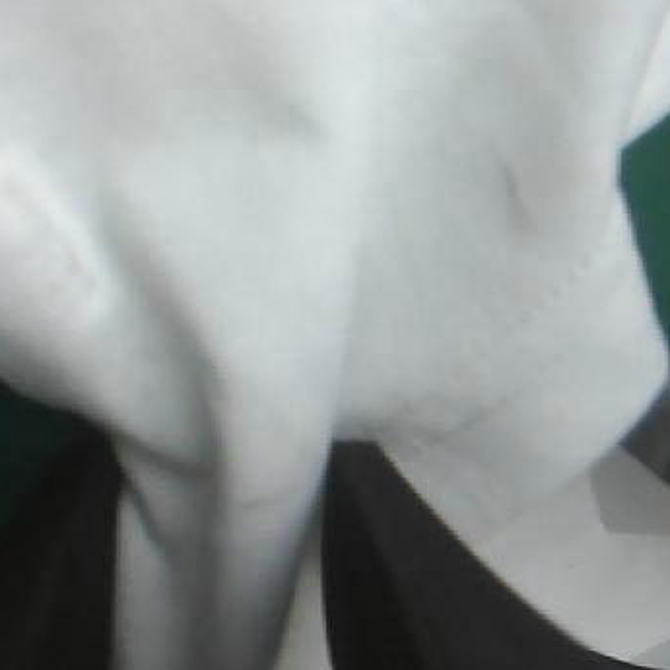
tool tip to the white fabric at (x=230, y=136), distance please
49 mm

